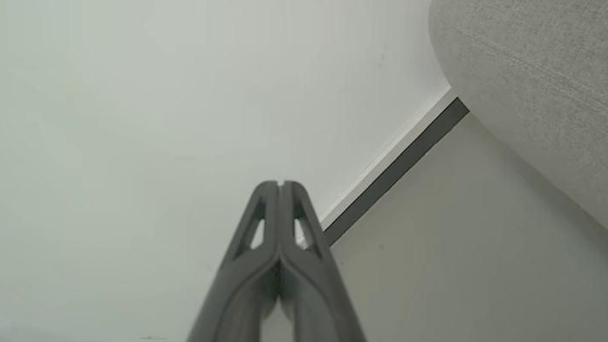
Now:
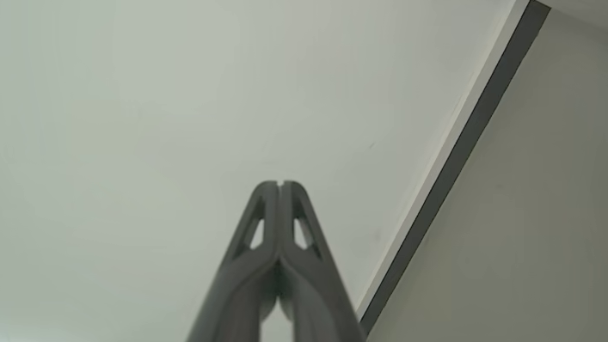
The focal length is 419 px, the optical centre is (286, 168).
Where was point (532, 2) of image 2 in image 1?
[457, 101]
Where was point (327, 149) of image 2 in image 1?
[242, 166]
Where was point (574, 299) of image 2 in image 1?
out of view
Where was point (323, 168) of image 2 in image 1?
[232, 182]
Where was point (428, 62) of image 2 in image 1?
[356, 120]
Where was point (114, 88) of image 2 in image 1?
[51, 30]
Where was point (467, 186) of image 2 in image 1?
[353, 240]
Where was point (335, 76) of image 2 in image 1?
[273, 102]
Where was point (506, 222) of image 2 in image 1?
[376, 281]
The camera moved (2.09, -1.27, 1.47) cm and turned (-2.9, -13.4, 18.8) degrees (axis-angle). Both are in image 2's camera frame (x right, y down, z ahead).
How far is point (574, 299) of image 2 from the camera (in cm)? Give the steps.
In image 1: out of view, so can't triangulate
Depth: about 54.5 cm
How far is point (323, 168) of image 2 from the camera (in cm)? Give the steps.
In image 1: (232, 182)
Lens distortion: small
Corrected for the turn = (232, 182) rotated by (2.9, 13.4, -18.8) degrees = (333, 162)
Shift in x = 333 - 323 = 10 px
Pixels from centre = 333 - 286 = 47 px
Depth = (focal length * move right - pixels from centre * move ahead) / shift = (419 * 2.09 - 47 * 1.47) / 10 = (875.71 - 69.09) / 10 = 806.62 / 10 = 80.7 cm
